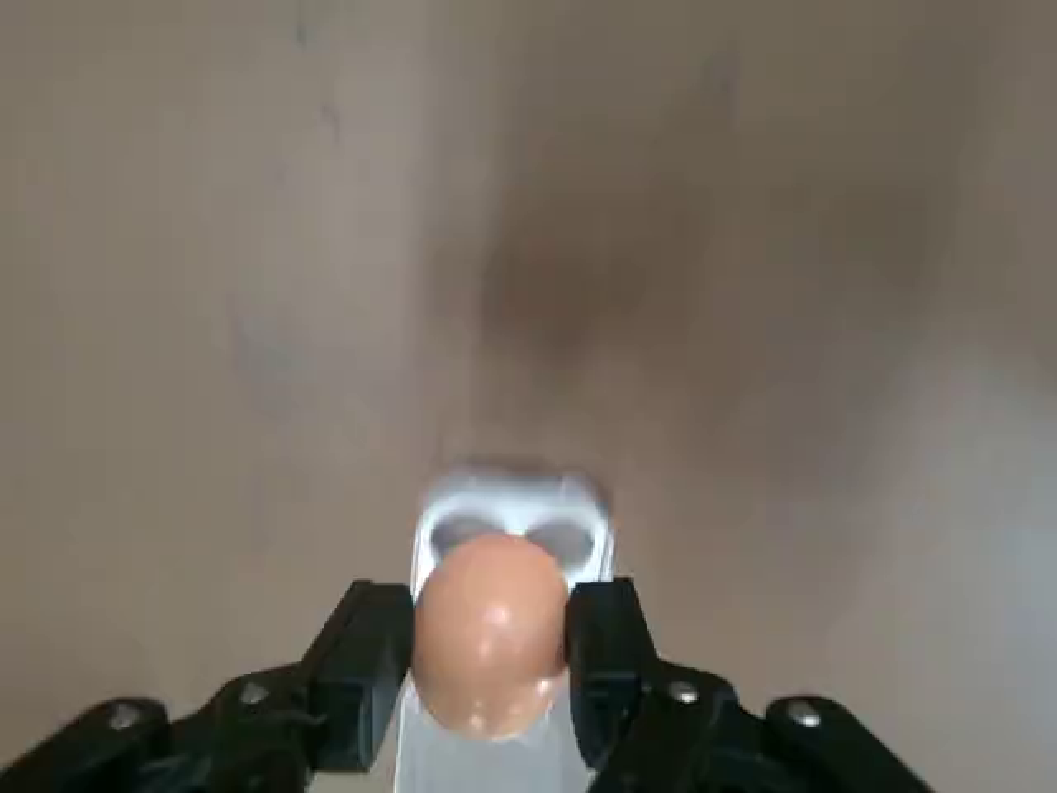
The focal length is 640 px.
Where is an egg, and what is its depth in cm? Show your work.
Position in the image: (489, 610)
Edge pixels: (484, 738), (494, 535)
Apparent size = sqrt((494 - 484)^2 + (738 - 535)^2) = 203 px
Physical size ≈ 4.0 cm
Distance = focal length * physical size / apparent size = 640 * 4.0 / 203 = 12.6 cm
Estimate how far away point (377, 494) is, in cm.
34.8
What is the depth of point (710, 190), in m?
0.31
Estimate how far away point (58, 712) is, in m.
0.37
